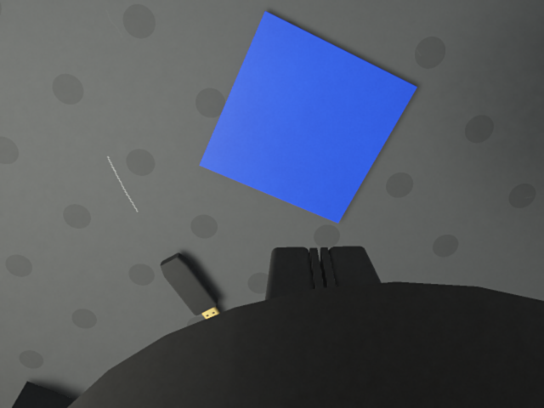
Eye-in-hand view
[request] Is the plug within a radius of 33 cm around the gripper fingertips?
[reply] Yes.
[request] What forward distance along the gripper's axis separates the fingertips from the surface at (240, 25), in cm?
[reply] The fingertips would come level with the surface at (240, 25) after a forward move of 11.2 cm.
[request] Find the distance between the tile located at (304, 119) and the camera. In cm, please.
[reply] Relative to the camera, the tile located at (304, 119) sits at a depth of 20.6 cm.
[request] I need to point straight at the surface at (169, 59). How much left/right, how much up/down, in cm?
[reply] Aligning the claw with the surface at (169, 59) in the gripper's own frame takes 5.2 cm left and 3.1 cm up.
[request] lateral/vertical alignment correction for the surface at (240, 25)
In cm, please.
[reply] In the plane at right angles to the fingers, the tool must move to align with the surface at (240, 25) by 2.2 cm left and 4.4 cm up.
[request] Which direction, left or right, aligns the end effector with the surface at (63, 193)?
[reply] In this image, the surface at (63, 193) sits on the gripper's left.
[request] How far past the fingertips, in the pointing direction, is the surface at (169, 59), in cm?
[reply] Only counting the approach direction, the surface at (169, 59) is forward of the fingertip plane by 11.1 cm.
